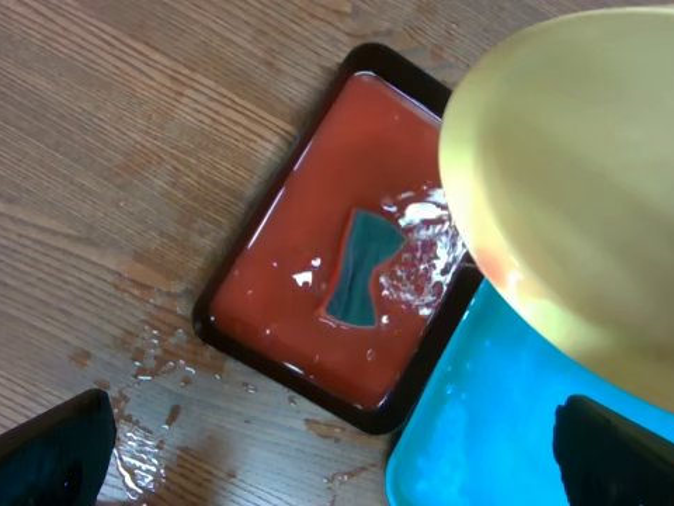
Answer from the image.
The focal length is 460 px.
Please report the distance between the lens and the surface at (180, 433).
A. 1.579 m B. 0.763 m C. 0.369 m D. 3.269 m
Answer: C
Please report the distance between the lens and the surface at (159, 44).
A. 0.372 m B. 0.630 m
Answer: A
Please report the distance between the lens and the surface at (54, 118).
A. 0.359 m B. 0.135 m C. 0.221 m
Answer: A
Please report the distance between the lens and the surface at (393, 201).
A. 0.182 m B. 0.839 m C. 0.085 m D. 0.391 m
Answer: D
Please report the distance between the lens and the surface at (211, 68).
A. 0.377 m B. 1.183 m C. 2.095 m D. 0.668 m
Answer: A
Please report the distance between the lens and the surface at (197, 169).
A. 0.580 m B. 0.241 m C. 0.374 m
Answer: C
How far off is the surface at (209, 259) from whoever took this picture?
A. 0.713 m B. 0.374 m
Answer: B
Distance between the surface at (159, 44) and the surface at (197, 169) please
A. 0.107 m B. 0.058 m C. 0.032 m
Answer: A
